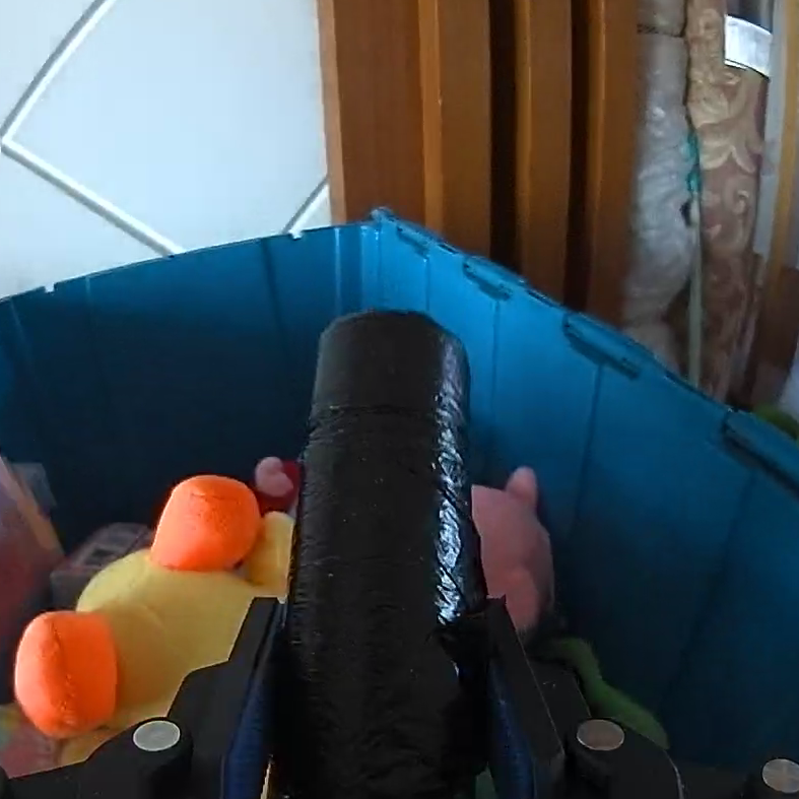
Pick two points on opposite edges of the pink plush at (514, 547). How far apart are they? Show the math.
True span ≈ 8.1 cm
Edge pixels: (502, 489), (531, 628)
Span in the image = √((531 − 502)² + (628 − 489)²) = 142 px
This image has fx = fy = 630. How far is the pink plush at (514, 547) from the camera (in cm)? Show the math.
Depth = focal length × true span / span in the image = 630 × 8.1 / 142 = 35.9 cm
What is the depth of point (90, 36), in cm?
59.8
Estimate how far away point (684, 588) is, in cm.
26.3
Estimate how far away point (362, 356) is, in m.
0.139
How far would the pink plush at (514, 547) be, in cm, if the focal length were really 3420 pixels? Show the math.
Depth = focal length × true span / span in the image = 3420 × 8.1 / 142 = 195.1 cm
